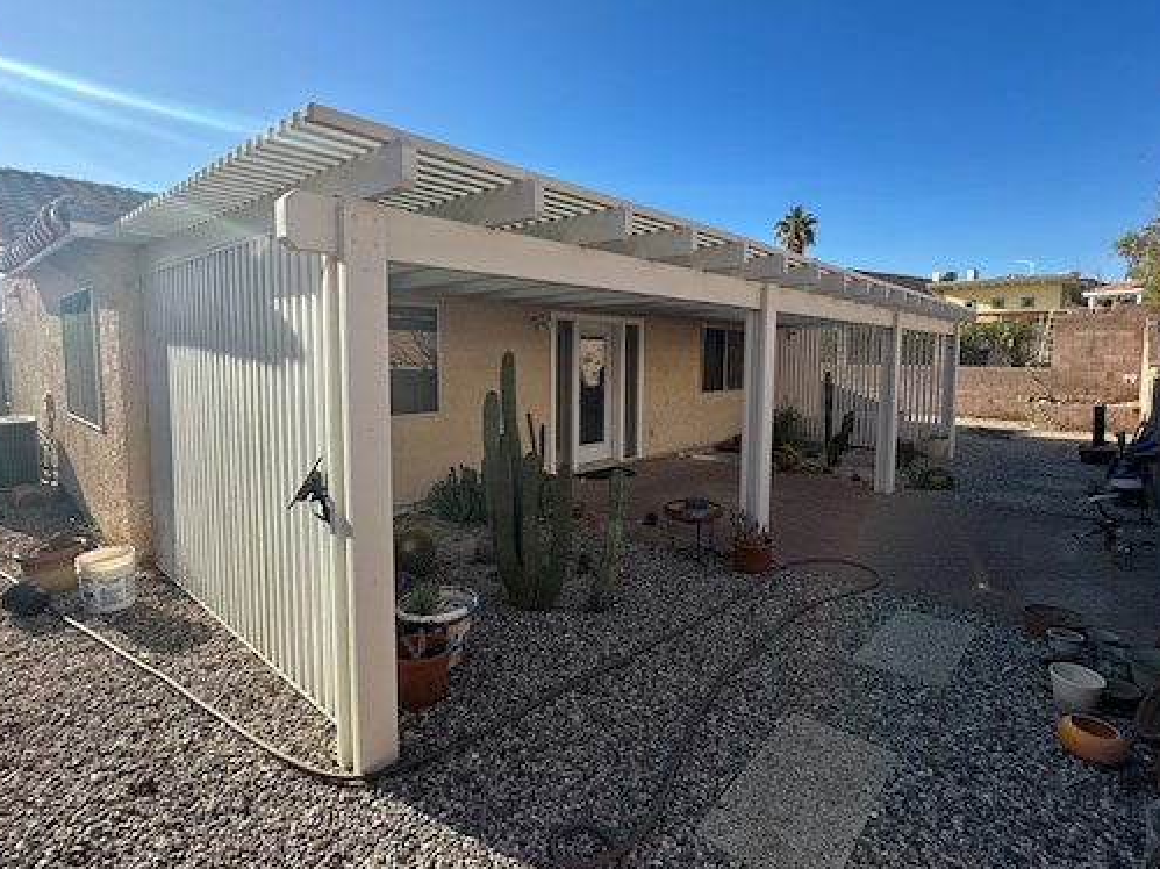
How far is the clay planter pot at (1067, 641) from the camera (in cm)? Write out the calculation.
Edges: (1043, 638), (1086, 638)
Physical size ≈ 28.1 cm
Size in pixels = 1086 - 1043 = 43 px
Focal length ≈ 630 px
Depth = focal length × physical size / size in pixels = 630 × 28.1 / 43 = 411.7 cm
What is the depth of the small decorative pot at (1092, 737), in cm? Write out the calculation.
Edges: (1055, 725), (1129, 754)
Physical size ≈ 39.9 cm
Size in pixels = √((1129 - 1055)² + (754 - 725)²) = 79 px
Depth = focal length × physical size / size in pixels = 630 × 39.9 / 79 = 318.2 cm
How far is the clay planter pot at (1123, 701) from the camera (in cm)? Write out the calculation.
Edges: (1103, 692), (1140, 704)
Physical size ≈ 22.1 cm
Size in pixels = √((1140 - 1103)² + (704 - 692)²) = 39 px
Depth = focal length × physical size / size in pixels = 630 × 22.1 / 39 = 357.0 cm
